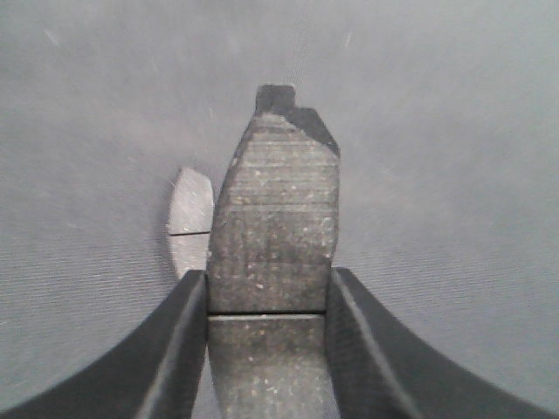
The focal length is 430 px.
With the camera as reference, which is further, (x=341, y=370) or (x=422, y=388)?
(x=341, y=370)

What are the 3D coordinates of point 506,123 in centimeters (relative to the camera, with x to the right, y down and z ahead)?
(24.5, -6.9, 44.7)

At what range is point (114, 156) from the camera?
0.347m

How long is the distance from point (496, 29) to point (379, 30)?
0.494ft

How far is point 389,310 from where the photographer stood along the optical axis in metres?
0.348

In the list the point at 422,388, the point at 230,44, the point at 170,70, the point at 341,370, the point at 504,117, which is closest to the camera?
the point at 422,388

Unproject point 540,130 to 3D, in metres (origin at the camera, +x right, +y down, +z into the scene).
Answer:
(0.284, -0.062, 0.453)

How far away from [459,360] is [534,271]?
0.115 m

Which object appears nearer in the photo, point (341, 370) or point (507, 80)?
point (341, 370)

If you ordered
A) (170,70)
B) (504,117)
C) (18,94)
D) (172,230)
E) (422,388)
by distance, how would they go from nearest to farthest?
(422,388)
(172,230)
(18,94)
(170,70)
(504,117)

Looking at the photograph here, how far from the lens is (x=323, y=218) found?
0.379ft

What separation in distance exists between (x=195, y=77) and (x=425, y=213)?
241 mm

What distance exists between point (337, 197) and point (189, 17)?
1.163 feet

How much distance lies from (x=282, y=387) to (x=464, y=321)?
0.964 ft

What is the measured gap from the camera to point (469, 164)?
41.8 cm

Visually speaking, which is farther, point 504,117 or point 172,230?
point 504,117

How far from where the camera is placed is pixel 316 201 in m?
0.116

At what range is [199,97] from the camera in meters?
0.383

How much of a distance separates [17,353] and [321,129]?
27.5cm

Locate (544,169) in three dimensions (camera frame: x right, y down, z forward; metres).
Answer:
(0.277, -0.021, 0.435)

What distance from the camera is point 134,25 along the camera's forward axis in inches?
15.63

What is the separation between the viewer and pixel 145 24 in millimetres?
401

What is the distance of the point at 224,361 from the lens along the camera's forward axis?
0.383 feet
